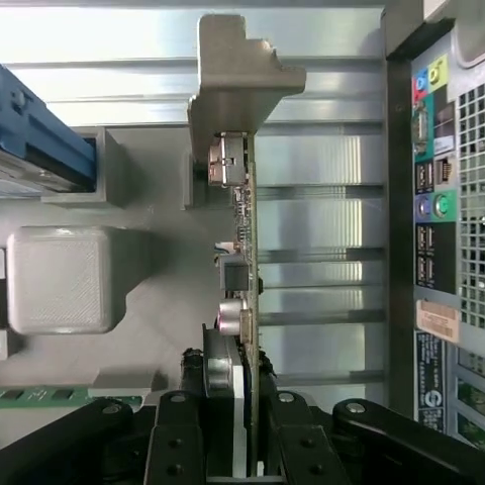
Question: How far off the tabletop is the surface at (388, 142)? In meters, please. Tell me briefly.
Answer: Its height is 0.018 meters.

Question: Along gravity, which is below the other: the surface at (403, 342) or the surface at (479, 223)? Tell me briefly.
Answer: It's the surface at (403, 342).

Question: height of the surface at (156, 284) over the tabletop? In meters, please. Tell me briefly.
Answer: Its height is 0.000 meters.

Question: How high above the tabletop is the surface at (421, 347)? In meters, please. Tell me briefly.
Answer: It's 0.017 meters up.

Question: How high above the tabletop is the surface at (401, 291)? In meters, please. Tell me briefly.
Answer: It's 0.017 meters up.

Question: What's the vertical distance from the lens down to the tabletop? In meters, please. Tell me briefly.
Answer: The camera is at 0.246 meters.

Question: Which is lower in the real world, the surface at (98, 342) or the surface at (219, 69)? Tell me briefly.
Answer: It's the surface at (98, 342).

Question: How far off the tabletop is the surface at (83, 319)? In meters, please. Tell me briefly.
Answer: Its height is 0.142 meters.

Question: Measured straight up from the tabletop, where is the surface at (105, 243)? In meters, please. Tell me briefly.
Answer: Its height is 0.142 meters.

